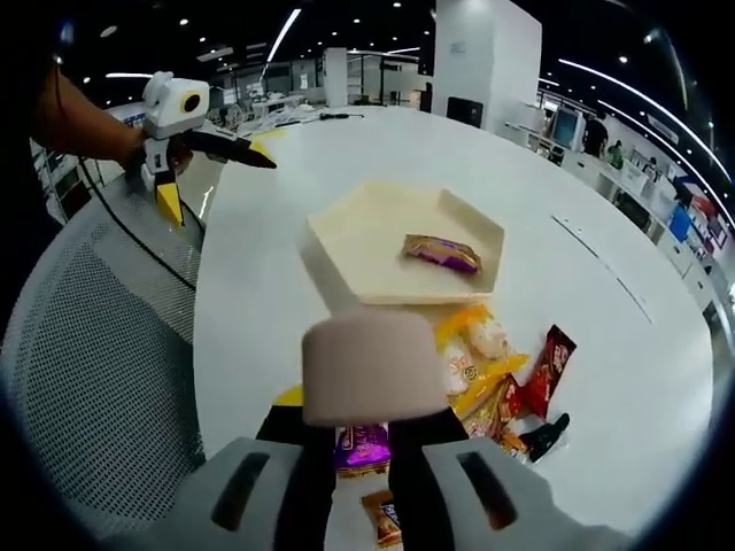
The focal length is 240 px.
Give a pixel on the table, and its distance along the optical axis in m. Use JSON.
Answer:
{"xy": [277, 333], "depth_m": 0.194}

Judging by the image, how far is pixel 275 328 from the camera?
197 millimetres

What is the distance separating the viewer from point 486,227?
267 millimetres

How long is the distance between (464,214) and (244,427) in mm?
330

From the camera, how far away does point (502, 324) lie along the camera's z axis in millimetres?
199

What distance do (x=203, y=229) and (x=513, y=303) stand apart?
0.430 m

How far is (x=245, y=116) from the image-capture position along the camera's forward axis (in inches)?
168.54

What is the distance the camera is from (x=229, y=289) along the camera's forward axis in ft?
0.748

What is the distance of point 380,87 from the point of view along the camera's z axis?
198.05 inches

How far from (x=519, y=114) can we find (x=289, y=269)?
285.4 centimetres

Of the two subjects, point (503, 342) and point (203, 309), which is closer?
point (503, 342)

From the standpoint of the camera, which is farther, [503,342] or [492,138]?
[492,138]

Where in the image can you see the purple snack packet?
(363, 445)

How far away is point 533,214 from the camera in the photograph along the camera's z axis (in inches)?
14.01

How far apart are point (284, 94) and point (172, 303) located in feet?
21.136

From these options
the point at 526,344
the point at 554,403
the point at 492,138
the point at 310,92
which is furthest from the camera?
the point at 310,92

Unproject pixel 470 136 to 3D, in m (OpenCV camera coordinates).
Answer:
(0.436, -0.586, 0.808)

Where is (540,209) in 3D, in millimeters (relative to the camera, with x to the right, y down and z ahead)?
(348, -136, 374)

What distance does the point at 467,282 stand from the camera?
225 mm
